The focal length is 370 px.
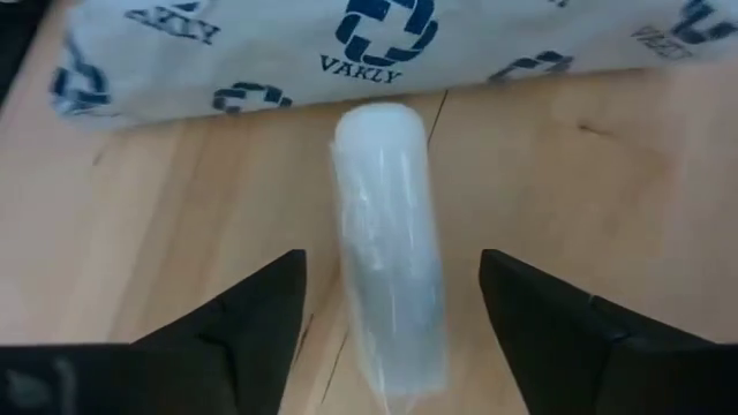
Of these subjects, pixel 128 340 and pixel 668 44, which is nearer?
pixel 668 44

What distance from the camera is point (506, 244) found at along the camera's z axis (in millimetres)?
122

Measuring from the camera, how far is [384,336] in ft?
0.360

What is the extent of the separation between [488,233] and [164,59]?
4.14 inches

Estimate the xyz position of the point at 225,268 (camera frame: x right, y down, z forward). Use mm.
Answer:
(-48, 20, 128)

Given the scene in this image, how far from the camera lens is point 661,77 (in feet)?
0.406

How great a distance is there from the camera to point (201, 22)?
0.270ft

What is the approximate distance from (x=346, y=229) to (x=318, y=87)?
42mm

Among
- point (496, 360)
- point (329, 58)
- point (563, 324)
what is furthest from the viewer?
point (496, 360)

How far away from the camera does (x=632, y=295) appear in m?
0.117

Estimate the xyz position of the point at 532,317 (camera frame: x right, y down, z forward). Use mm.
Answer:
(35, 23, 80)

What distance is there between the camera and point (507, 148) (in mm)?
125

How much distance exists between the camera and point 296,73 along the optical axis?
0.099 m

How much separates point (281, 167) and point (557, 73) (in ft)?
0.306

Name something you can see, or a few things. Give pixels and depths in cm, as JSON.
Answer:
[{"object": "white tube", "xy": [388, 231], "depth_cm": 10.8}, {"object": "white patterned pouch", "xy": [345, 46], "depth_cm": 9.2}]

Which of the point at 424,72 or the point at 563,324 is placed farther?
the point at 424,72

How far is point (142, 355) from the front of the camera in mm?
39

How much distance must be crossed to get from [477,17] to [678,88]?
86mm
